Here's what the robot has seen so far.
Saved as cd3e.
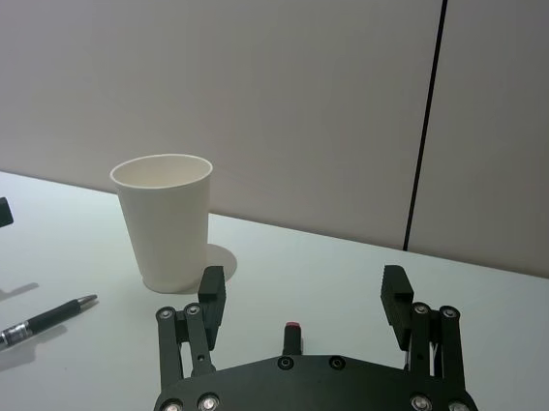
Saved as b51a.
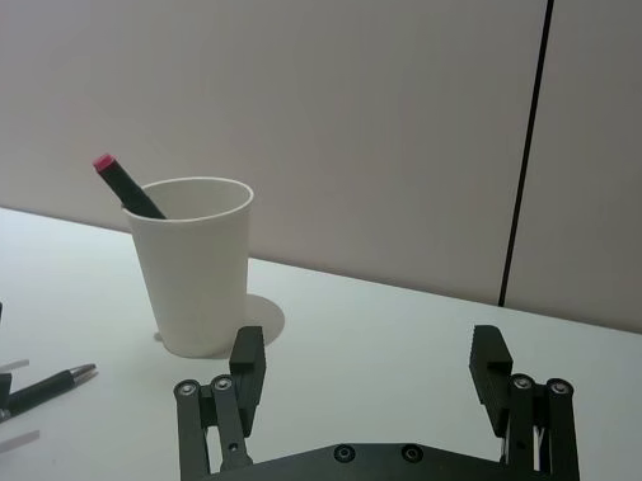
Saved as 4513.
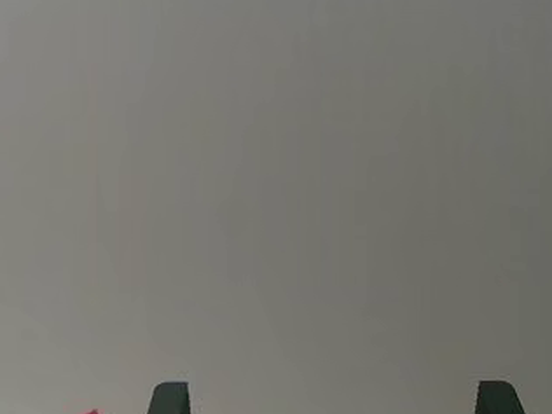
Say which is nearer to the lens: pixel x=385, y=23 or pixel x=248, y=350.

Pixel x=385, y=23.

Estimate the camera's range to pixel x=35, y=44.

405 mm.

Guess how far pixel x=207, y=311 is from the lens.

405 mm.

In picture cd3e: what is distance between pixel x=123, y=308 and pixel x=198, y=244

87 mm.

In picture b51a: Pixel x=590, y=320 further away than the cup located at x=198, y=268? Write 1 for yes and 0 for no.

1

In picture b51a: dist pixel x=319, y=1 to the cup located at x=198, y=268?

232 mm.

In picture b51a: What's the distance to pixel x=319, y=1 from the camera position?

393 mm.

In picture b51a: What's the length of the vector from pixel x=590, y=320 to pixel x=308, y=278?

249 mm.

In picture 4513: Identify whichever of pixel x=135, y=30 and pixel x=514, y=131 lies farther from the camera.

Pixel x=135, y=30.

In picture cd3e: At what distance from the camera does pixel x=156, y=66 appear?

464 mm.

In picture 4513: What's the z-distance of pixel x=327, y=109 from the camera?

340 mm.

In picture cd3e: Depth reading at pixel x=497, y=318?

337 mm.

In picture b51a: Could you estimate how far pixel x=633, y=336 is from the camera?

389 mm.

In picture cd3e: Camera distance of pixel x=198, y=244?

354 mm.

